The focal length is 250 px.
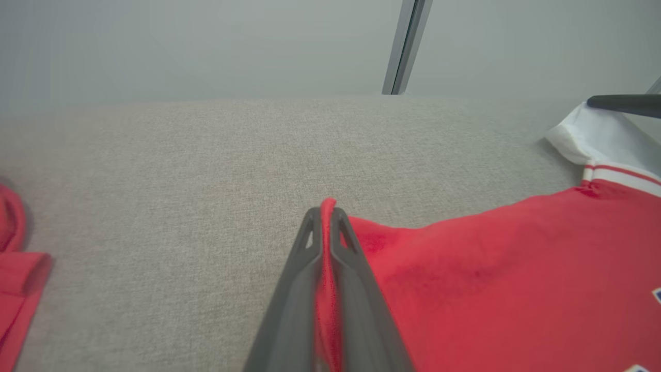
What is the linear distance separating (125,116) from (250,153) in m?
0.16

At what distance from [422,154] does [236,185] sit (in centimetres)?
15.6

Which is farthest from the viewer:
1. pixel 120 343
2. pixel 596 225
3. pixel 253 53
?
pixel 253 53

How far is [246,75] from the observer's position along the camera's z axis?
0.55 metres

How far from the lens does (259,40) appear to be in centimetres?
50.9

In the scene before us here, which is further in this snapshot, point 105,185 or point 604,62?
point 604,62

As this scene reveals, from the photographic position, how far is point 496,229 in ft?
0.49

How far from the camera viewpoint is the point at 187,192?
0.17 meters

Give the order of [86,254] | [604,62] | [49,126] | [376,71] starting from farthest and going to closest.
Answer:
[604,62] → [376,71] → [49,126] → [86,254]

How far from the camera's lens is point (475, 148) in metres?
0.24

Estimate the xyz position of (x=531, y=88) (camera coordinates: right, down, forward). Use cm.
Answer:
(59.5, -26.7, 73.4)

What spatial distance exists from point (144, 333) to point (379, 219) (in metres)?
0.13

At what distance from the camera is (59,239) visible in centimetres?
14.2

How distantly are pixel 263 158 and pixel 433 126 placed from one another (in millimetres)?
177

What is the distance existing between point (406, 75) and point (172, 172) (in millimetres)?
610

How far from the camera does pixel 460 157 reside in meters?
0.23

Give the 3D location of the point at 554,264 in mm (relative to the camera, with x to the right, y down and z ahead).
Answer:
(127, 47, 140)

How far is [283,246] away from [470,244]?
10.4 centimetres

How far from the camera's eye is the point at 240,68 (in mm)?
538

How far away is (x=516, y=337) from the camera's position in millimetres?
114

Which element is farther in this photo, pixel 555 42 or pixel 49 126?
pixel 555 42

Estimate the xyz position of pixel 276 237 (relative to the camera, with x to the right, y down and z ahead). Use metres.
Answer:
(-0.031, 0.034, 0.152)

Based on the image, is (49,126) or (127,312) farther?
(49,126)
